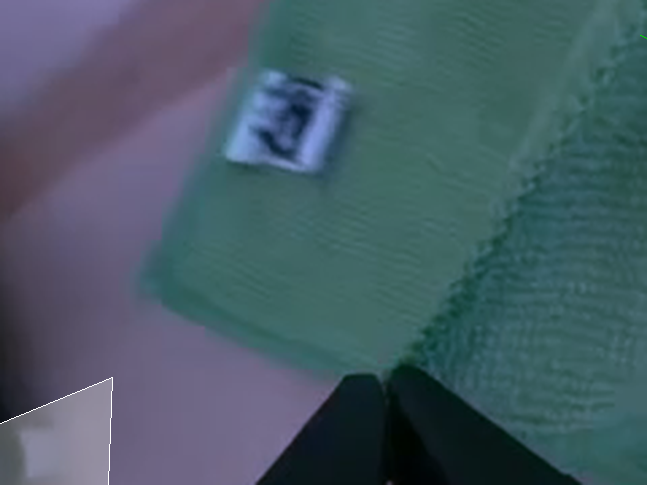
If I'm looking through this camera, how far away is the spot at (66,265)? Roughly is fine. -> 22 cm.
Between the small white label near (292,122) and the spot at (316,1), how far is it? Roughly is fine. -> 3 cm.
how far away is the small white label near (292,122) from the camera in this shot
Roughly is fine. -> 19 cm.
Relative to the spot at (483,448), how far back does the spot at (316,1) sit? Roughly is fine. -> 12 cm.
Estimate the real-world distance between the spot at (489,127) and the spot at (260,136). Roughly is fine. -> 5 cm.
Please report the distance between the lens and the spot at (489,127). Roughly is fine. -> 19 cm.
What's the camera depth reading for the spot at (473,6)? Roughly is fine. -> 19 cm.
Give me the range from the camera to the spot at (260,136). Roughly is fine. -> 19 cm.
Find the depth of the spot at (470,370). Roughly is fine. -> 18 cm.
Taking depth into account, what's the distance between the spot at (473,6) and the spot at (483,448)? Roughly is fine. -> 13 cm.
